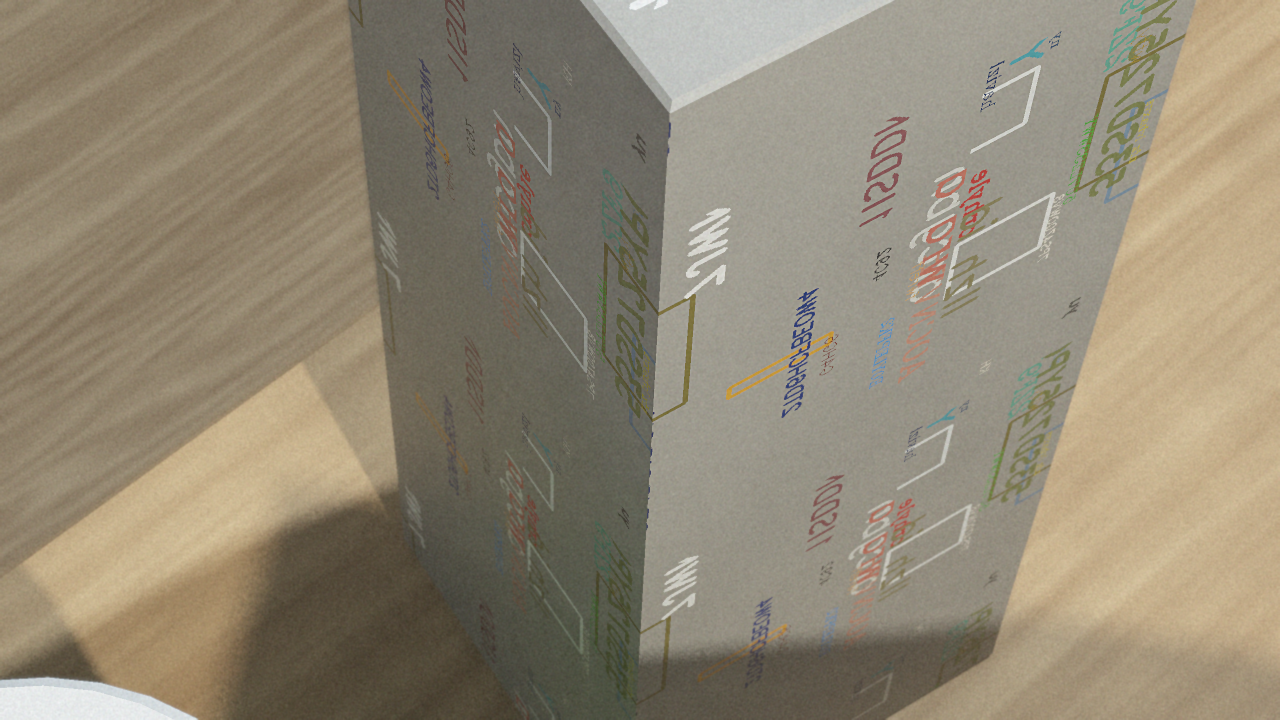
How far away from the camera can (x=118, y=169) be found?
127.2cm

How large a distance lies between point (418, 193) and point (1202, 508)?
0.19m

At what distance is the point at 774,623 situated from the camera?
409 millimetres

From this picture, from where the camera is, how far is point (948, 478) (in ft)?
1.32

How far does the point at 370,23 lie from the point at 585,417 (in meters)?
0.06

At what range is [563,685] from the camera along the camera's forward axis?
0.44 meters

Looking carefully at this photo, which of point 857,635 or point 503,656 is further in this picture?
point 503,656

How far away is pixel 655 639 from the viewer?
1.267 feet

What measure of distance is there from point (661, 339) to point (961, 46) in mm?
48

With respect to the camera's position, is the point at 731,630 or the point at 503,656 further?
the point at 503,656

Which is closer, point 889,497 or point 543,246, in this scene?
point 543,246

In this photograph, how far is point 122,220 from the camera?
125.8cm

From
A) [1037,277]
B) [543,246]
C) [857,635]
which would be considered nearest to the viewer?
[543,246]

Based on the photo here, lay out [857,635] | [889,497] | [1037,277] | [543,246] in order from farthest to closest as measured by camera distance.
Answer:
[857,635], [889,497], [1037,277], [543,246]

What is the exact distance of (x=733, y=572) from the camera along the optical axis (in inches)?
15.10

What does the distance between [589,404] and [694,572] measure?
0.120 feet

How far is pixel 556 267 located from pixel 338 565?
16.7 centimetres

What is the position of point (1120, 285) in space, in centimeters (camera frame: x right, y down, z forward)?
(9.2, -1.4, 52.5)

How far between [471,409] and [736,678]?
0.06 m

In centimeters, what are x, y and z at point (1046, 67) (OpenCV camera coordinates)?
(4.7, -3.4, 31.8)

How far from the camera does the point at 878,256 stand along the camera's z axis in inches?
13.06

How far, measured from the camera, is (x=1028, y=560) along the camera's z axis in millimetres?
494

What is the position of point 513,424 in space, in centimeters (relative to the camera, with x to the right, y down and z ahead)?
(-1.8, 0.9, 38.8)
